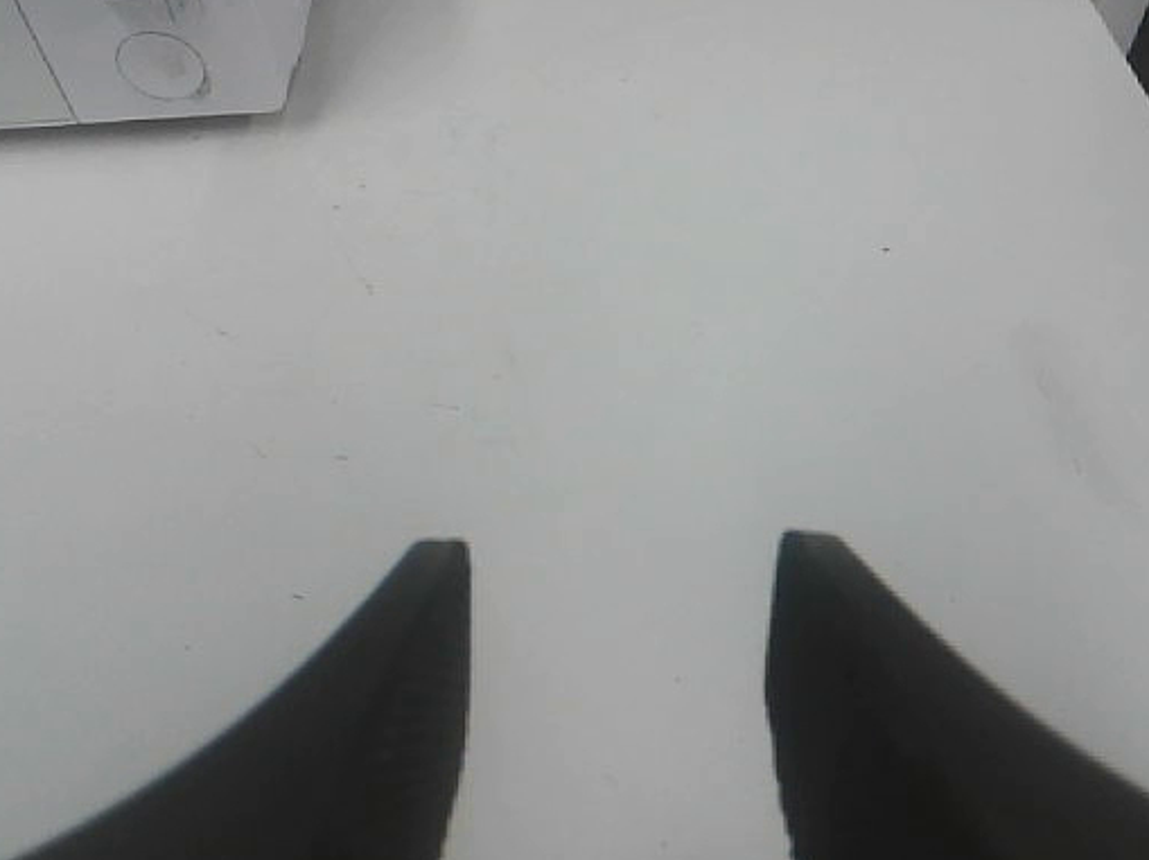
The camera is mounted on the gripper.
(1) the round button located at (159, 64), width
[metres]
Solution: About 0.035 m
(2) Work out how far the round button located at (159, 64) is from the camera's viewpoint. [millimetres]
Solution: About 487 mm
